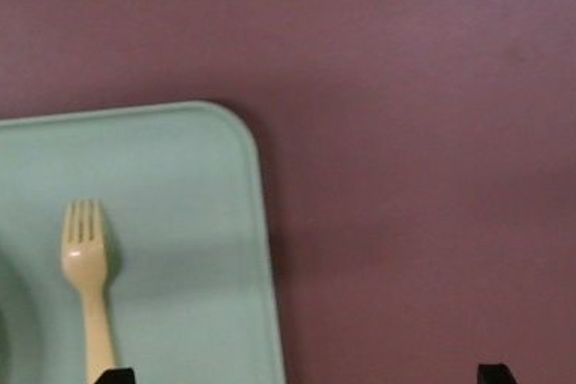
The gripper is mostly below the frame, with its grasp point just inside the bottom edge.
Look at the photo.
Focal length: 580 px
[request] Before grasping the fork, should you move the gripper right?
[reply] nope
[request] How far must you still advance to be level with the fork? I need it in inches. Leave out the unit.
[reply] 7.1
